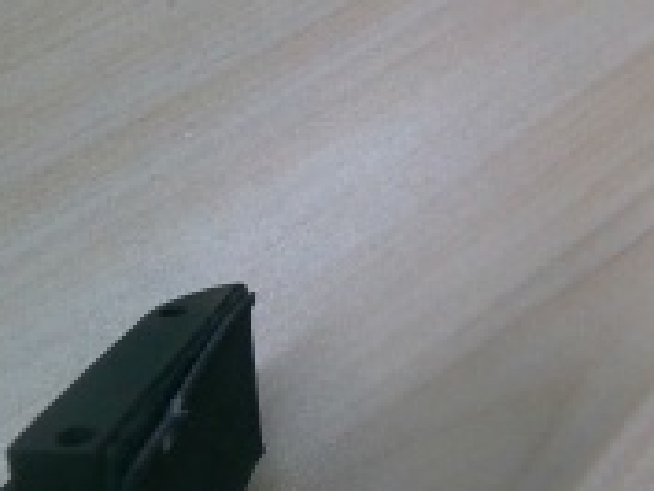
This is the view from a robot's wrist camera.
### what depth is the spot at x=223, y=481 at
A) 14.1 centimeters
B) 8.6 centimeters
B) 8.6 centimeters

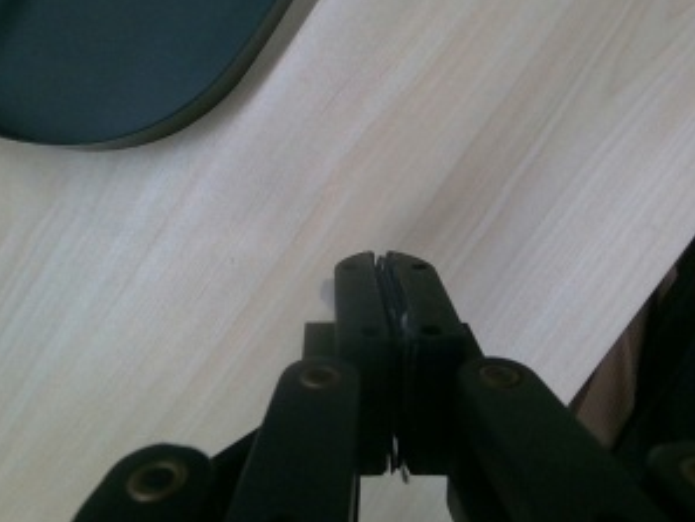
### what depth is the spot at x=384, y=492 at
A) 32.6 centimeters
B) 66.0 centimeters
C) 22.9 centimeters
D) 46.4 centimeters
C) 22.9 centimeters

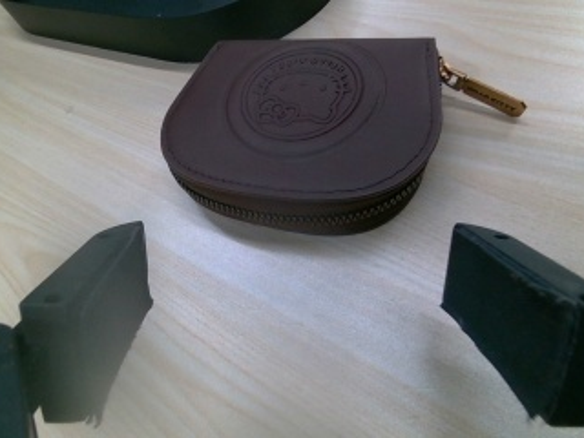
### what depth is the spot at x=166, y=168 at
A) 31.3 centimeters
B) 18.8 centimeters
B) 18.8 centimeters

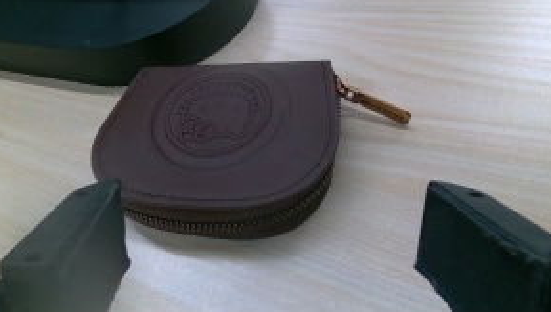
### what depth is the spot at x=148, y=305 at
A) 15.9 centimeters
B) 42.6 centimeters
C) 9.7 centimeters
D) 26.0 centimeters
A) 15.9 centimeters

